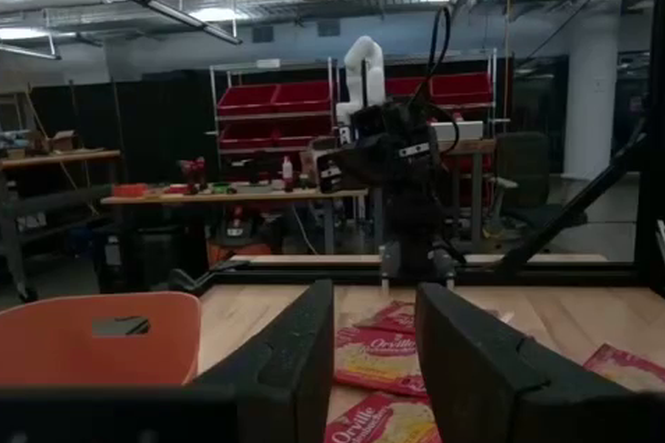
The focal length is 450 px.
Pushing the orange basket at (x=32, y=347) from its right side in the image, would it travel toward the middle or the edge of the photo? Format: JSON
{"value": "the edge"}

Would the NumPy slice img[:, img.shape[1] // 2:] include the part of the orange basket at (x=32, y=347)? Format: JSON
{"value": "no"}

